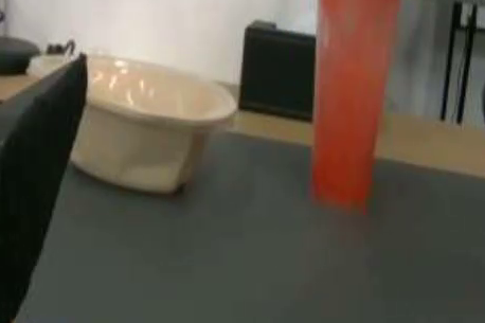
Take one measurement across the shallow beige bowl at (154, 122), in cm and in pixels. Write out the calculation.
Physical span ≈ 12.8 cm
Edge pixels: (142, 189), (165, 67)
Apparent span = √((165 - 142)² + (189 - 67)²) = 124 px
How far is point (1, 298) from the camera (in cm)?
9.1
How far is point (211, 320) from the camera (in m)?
0.319
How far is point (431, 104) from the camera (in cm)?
291.1
